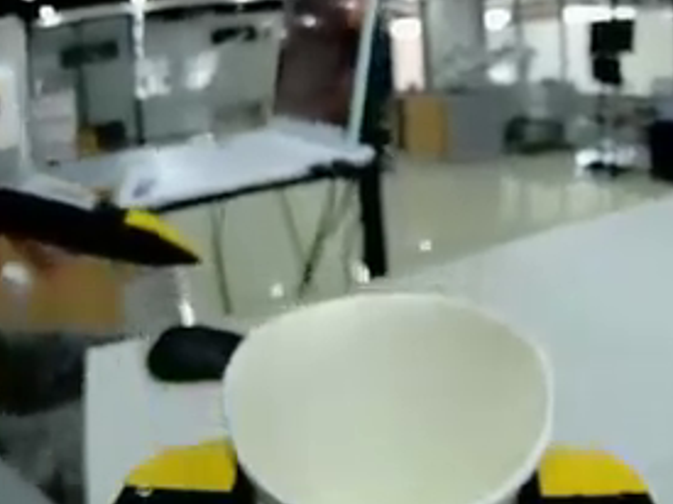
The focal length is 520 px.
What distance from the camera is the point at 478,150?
5.22 meters

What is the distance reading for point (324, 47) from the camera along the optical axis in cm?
59.9

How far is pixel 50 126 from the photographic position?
5.54m

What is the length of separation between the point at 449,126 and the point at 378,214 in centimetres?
464.9

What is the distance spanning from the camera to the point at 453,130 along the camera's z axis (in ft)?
16.82

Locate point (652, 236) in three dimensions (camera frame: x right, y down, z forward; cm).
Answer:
(45.3, -1.7, 64.8)

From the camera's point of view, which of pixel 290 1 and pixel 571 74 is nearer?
pixel 290 1

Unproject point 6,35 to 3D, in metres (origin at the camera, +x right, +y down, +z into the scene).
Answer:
(-4.164, -2.565, 5.052)

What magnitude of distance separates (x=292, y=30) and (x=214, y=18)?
563.9 centimetres

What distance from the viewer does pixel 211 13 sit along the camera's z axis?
18.357 ft

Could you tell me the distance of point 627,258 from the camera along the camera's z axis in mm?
583

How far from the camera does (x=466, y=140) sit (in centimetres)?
516.5

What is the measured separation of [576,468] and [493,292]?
0.47 metres

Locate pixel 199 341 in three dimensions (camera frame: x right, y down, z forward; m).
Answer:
(-0.121, 0.079, 0.443)

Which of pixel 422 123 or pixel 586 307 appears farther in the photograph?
pixel 422 123

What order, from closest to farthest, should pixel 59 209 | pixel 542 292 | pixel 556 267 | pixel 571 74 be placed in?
pixel 59 209
pixel 542 292
pixel 556 267
pixel 571 74

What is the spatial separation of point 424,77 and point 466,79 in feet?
1.63

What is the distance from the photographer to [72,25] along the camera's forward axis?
528.3 cm

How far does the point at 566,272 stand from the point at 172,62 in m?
5.99

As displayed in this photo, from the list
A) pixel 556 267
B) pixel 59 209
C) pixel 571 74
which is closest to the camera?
pixel 59 209

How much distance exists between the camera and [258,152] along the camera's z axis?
2.040 feet

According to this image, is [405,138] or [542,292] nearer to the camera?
[542,292]

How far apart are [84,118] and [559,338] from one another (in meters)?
6.36
